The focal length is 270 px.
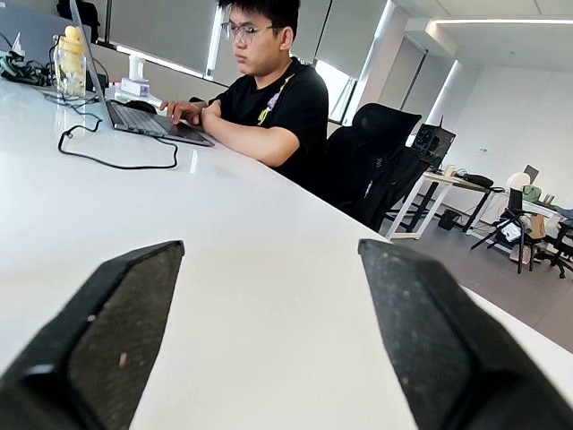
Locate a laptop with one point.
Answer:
(152, 121)

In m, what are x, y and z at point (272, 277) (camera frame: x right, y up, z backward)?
(-0.007, -0.041, -0.240)

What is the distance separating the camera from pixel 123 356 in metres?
0.063

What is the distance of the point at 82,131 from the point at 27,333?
17.92 inches

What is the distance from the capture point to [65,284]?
0.541 feet

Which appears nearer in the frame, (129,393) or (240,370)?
(129,393)

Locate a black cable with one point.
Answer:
(134, 167)

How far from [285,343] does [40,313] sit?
135 mm

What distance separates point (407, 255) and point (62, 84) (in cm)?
99.3

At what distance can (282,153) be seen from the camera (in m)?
0.731

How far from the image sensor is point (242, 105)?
925mm

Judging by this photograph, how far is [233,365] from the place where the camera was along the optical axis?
147 millimetres

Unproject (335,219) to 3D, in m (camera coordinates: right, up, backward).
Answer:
(0.092, 0.018, -0.450)

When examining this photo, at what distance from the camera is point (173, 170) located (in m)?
0.425

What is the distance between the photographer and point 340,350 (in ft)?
0.594

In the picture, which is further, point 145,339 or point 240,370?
point 240,370

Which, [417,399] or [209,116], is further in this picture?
[209,116]

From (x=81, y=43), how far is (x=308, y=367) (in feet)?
3.116

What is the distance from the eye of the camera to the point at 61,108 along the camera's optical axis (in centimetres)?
56.7
